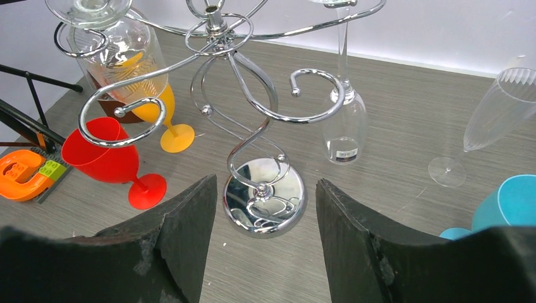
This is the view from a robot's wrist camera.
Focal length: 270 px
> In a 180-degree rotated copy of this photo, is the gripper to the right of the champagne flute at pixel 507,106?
Yes.
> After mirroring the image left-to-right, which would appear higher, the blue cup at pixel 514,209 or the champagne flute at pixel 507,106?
The champagne flute.
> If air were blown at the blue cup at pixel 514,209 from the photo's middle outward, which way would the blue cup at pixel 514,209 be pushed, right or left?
Right.
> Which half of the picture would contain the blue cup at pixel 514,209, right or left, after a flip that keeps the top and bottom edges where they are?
Left.
